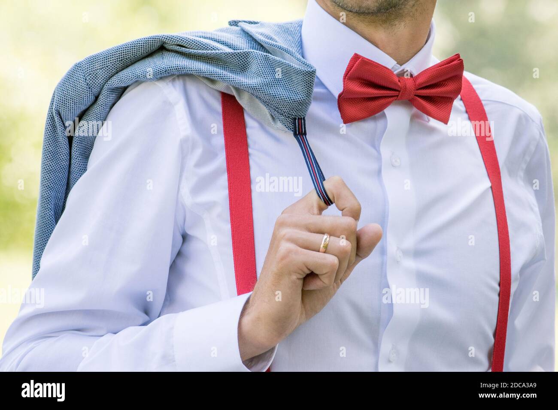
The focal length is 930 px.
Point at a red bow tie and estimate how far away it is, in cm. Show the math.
Location: (392, 87)
Edge pixels: (339, 93), (459, 85)
Size in pixels = sqrt((459 - 339)**2 + (93 - 85)**2) = 120 px
Real size ~ 11.7 cm
Distance = focal length * real size / size in pixels = 930 * 11.7 / 120 = 90.7 cm
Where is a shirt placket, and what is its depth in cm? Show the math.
Location: (398, 239)
Edge pixels: (398, 101), (398, 369)
Size in pixels = 369 - 101 = 268 px
Real size ~ 25.2 cm
Distance = focal length * real size / size in pixels = 930 * 25.2 / 268 = 87.4 cm
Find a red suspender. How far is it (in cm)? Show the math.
Location: (500, 217)
Edge pixels: (465, 79), (502, 369)
Size in pixels = sqrt((502 - 465)**2 + (369 - 79)**2) = 292 px
Real size ~ 29.1 cm
Distance = focal length * real size / size in pixels = 930 * 29.1 / 292 = 92.7 cm
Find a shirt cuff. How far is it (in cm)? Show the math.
Location: (214, 339)
Edge pixels: (174, 327), (273, 356)
Size in pixels = sqrt((273 - 174)**2 + (356 - 327)**2) = 103 px
Real size ~ 8.9 cm
Distance = focal length * real size / size in pixels = 930 * 8.9 / 103 = 80.4 cm
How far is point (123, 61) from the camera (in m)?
0.865
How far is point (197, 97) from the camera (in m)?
0.877
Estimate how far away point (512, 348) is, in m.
0.977
